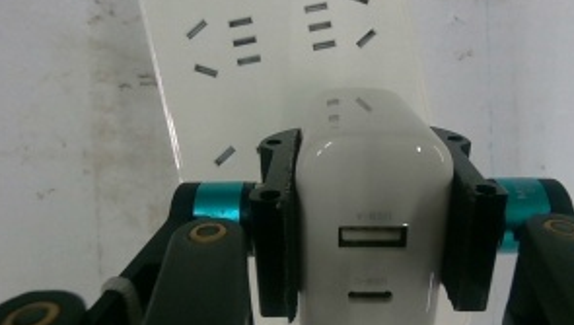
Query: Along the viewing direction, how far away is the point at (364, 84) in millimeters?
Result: 141 mm
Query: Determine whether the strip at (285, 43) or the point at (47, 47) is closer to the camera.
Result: the strip at (285, 43)
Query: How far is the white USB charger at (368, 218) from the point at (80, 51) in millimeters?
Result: 143 mm
